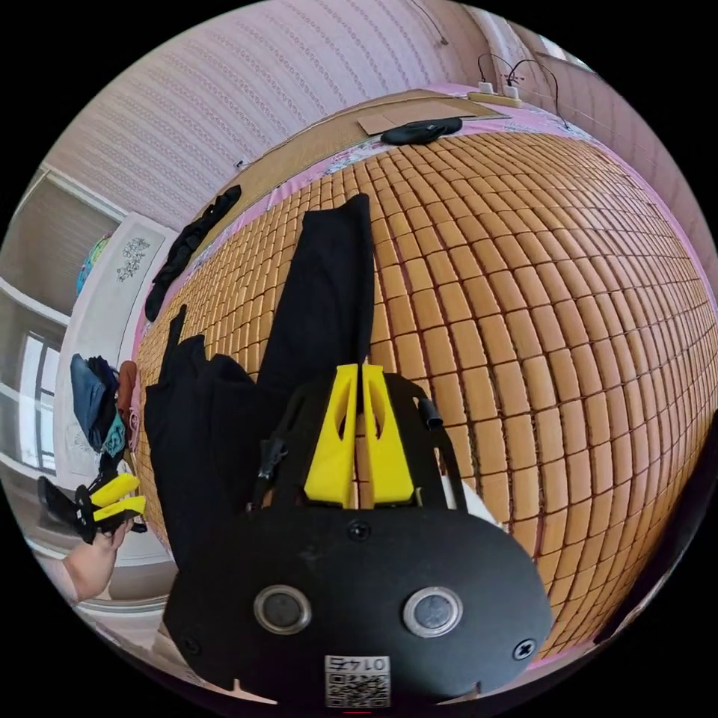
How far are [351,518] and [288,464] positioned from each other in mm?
30

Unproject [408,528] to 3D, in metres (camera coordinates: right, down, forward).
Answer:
(0.013, 0.041, 0.043)

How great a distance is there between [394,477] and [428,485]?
11 millimetres

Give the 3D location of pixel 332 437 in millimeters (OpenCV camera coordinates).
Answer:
(-9, 26, 75)

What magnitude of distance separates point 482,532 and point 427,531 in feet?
0.054

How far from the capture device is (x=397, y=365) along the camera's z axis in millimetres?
173

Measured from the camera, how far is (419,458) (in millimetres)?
67

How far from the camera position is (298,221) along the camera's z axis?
1.025 feet

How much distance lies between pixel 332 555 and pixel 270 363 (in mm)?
206

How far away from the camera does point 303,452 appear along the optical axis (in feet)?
0.228

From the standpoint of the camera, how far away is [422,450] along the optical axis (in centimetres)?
7.0

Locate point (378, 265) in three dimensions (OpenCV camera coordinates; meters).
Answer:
(0.024, -0.107, 0.209)

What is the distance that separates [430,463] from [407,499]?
1.5 centimetres

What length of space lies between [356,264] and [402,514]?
0.221 metres

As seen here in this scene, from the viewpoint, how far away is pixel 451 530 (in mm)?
41

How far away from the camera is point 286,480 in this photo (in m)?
0.060

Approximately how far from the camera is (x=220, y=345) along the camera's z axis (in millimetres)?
316

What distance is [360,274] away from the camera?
0.206 m
